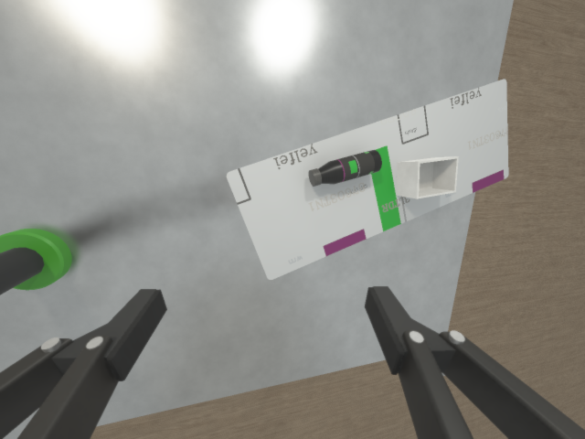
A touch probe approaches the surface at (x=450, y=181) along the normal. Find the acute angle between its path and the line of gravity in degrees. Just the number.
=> 89
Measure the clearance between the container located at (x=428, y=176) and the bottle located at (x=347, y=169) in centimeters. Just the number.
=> 6
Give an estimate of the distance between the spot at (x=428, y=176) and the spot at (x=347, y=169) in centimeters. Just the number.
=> 22
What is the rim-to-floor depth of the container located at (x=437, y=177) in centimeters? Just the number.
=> 5
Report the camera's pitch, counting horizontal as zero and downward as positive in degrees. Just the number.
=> 70
